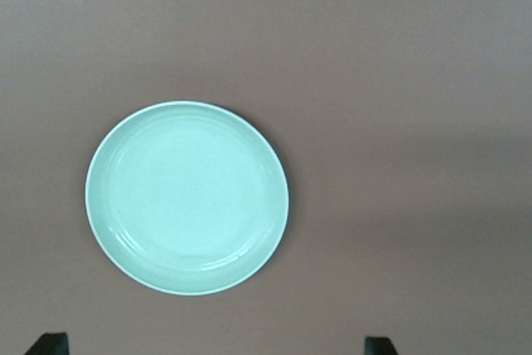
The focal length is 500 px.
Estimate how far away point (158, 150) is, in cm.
49.7
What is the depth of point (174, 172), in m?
0.50
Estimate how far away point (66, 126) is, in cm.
50.0
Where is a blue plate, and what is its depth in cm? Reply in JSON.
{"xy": [187, 194], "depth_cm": 50.7}
